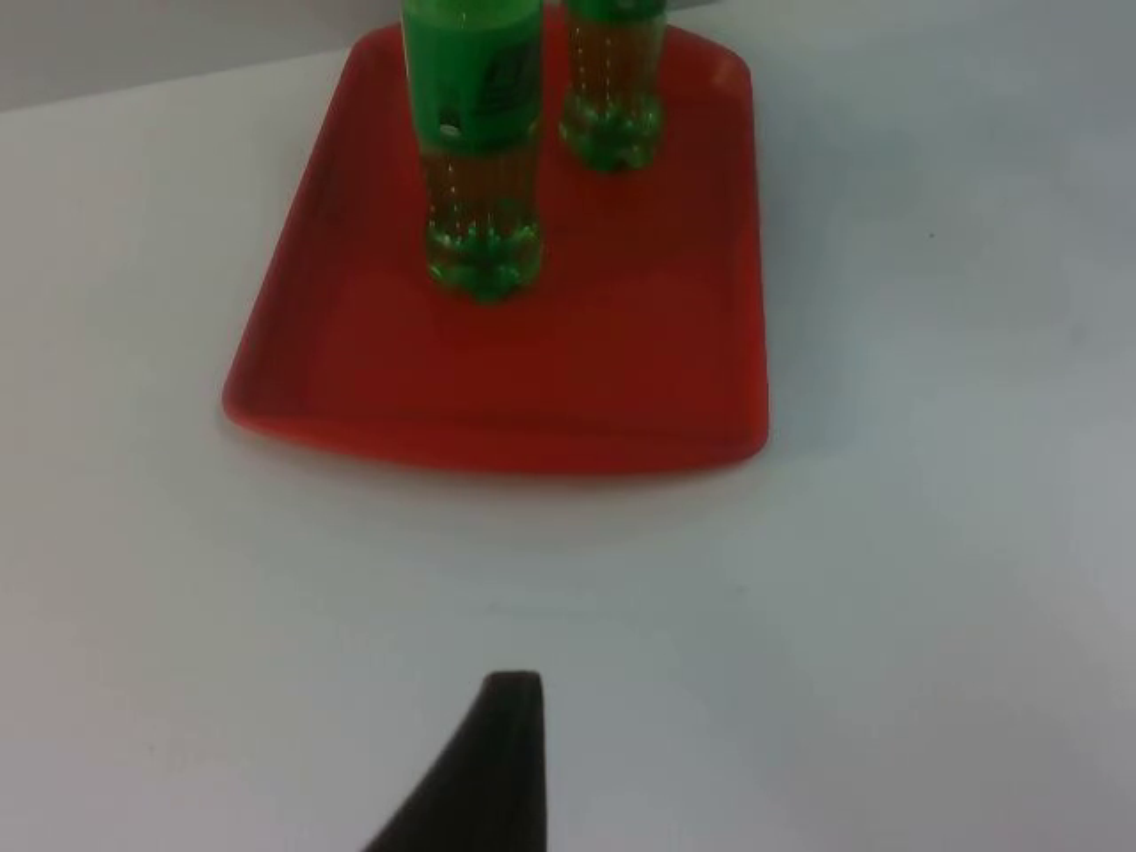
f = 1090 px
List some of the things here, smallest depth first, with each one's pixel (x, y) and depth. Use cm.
- green plastic bottle: [474, 66], 45.6 cm
- red tray: [638, 345], 55.0 cm
- green plastic bottle: [613, 118], 62.2 cm

